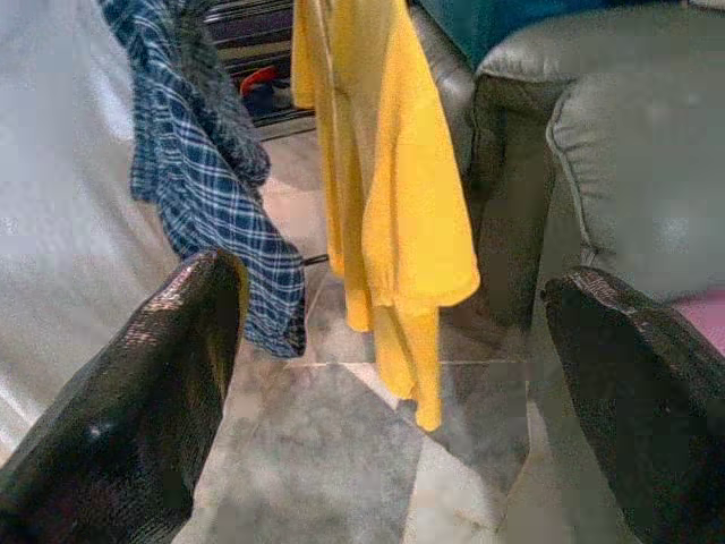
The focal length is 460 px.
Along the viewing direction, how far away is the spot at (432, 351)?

about 0.514 m

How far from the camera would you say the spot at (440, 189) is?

about 0.329 m

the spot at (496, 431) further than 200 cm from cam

nope

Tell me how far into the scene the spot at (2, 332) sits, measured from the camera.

about 0.447 m

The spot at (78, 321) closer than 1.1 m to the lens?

yep

